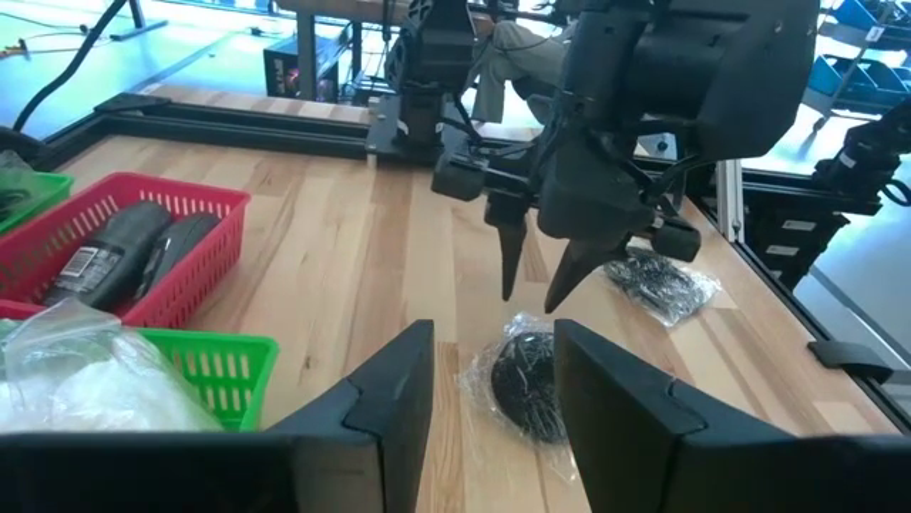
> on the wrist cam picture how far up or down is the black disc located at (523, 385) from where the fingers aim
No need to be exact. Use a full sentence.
To line the gripper up with the black disc located at (523, 385) in its own frame, it must move 0.12 m down.
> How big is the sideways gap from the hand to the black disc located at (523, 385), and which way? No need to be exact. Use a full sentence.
Taken left-right from the claw, the black disc located at (523, 385) is located 0.03 m right.
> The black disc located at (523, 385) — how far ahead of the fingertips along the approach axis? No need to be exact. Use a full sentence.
The remaining forward travel before the fingers are even with the black disc located at (523, 385) is 0.16 m.
